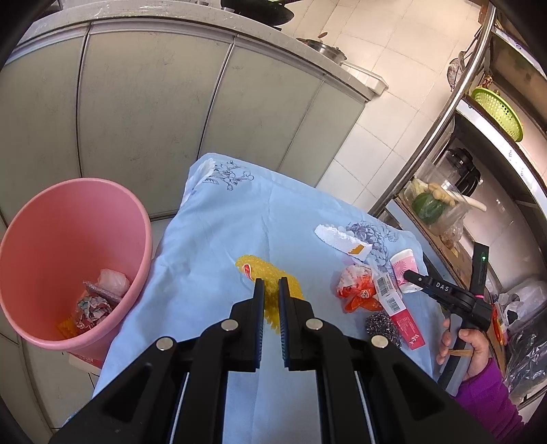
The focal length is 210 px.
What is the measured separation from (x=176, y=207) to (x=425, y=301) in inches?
33.56

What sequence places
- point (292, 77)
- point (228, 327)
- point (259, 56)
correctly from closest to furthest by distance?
point (228, 327), point (259, 56), point (292, 77)

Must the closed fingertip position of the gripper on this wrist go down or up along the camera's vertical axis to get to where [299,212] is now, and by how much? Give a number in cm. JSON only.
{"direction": "up", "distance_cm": 6.6}

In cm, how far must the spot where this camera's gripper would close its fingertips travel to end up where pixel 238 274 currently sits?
10.0

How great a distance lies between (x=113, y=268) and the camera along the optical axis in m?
0.309

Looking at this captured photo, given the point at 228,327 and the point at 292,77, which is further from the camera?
the point at 292,77

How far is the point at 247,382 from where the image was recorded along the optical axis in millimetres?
148

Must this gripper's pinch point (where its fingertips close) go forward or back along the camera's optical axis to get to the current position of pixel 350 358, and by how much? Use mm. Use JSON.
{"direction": "back", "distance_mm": 70}

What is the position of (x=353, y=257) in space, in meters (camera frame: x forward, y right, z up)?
(0.327, 0.134, -0.042)

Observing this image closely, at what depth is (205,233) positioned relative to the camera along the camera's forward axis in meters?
0.236

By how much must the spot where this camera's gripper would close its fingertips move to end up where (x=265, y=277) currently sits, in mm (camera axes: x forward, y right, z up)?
(23, -5, 1)

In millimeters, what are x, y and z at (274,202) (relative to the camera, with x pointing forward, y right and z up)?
(333, 3, 47)

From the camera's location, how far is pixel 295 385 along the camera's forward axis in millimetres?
160

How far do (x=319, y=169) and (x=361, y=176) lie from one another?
0.799 ft

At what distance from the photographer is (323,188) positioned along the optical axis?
1226 mm

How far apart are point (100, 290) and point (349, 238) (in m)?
0.399

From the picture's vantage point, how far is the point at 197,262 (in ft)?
0.690

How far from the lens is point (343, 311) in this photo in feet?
0.801

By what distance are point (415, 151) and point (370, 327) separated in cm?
51.1

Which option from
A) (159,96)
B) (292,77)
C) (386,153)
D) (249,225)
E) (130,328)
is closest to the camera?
(130,328)

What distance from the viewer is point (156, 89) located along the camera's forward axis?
1.281 ft

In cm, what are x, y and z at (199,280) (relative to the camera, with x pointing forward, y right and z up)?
(19.9, -7.3, -4.9)

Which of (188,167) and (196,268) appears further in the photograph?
(188,167)

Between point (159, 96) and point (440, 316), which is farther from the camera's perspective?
point (159, 96)

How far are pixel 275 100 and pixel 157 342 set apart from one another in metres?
0.753

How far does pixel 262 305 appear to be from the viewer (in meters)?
0.099

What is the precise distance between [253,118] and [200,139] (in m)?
0.198
